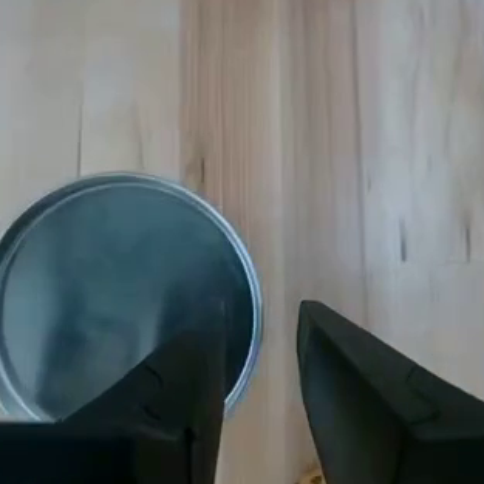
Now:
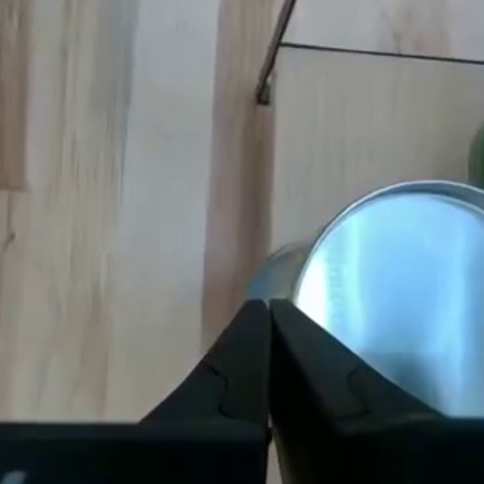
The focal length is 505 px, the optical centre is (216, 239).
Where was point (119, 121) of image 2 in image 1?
out of view
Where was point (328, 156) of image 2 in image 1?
out of view
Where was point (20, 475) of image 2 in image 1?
on the gripper
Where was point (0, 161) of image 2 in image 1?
out of view
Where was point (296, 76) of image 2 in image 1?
out of view
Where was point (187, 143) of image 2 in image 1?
out of view
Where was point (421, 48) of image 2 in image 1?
out of view
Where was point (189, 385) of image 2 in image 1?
on the gripper
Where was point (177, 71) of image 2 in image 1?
out of view
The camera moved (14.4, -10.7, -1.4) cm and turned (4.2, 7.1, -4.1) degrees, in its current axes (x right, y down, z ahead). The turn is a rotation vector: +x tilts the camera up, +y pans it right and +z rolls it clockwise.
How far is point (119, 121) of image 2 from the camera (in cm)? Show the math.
Same point in image 1: out of view, so can't triangulate
Estimated depth: about 26.0 cm
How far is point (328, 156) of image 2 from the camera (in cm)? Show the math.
Same point in image 1: out of view, so can't triangulate
Estimated depth: about 21.7 cm
